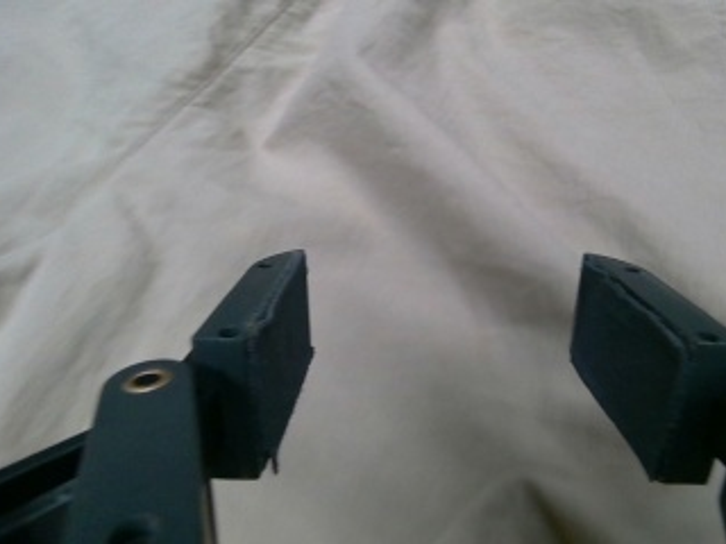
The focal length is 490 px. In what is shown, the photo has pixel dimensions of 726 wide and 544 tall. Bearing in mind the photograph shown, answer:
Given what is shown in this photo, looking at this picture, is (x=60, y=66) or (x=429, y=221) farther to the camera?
(x=60, y=66)

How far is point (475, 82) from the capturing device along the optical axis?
0.664 ft

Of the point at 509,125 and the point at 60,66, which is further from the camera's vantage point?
the point at 60,66

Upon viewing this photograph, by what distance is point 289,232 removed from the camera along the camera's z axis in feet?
0.579

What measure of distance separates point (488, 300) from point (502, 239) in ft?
0.077

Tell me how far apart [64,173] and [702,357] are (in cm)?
23.0

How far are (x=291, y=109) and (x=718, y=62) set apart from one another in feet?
0.577

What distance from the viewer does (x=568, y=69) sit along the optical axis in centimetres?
19.8

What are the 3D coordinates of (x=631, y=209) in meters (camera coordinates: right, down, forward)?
(0.091, -0.021, 0.160)

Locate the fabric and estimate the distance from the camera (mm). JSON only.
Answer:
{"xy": [432, 137], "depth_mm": 190}

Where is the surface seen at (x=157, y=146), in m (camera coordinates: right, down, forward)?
(-0.085, -0.052, 0.211)

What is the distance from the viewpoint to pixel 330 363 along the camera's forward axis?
149mm

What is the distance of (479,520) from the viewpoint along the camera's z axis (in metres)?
0.121

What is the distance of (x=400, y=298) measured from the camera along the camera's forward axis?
0.514 feet

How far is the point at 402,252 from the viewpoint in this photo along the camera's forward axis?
0.542ft

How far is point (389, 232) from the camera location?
170mm

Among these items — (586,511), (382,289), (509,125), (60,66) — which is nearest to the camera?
(586,511)

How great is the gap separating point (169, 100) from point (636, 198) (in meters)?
0.197
